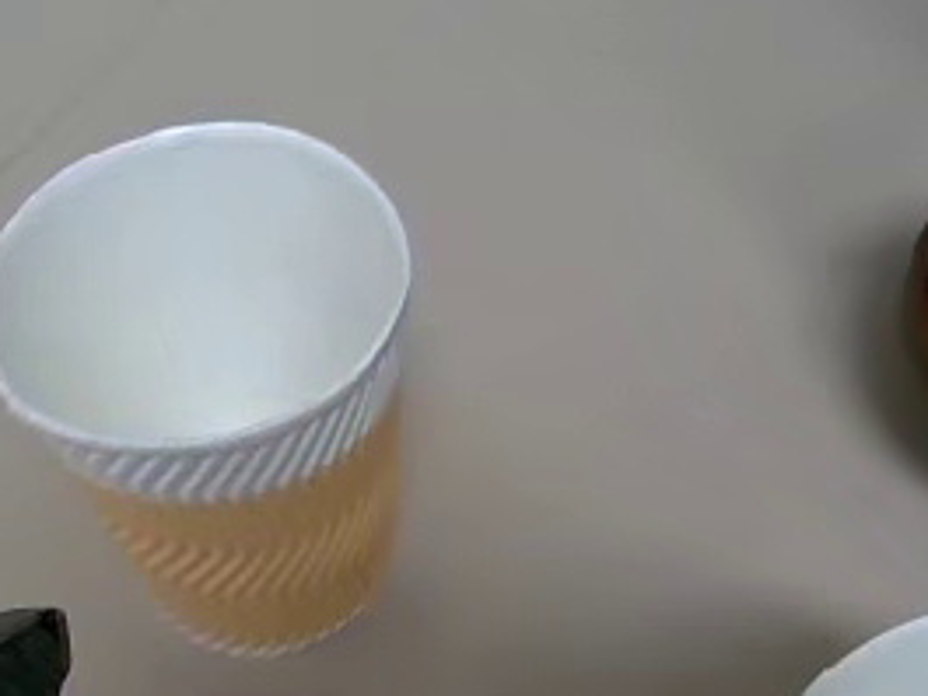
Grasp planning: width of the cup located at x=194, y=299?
6.6 centimeters.

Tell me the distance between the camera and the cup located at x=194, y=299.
26.0 centimeters.

